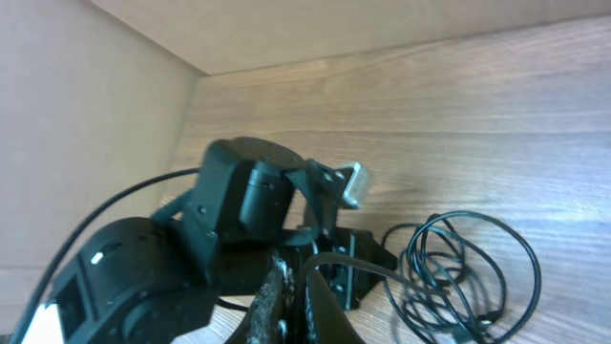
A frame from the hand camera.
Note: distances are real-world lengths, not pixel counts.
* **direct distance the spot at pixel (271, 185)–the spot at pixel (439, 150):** 35.6 cm
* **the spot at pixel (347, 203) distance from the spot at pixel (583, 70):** 36.8 cm
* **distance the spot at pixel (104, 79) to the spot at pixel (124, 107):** 8.2 cm
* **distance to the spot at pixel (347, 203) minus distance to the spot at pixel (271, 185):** 9.2 cm
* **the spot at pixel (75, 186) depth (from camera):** 78.3 cm
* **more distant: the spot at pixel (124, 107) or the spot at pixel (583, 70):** the spot at pixel (124, 107)
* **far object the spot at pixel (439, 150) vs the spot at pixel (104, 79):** the spot at pixel (104, 79)
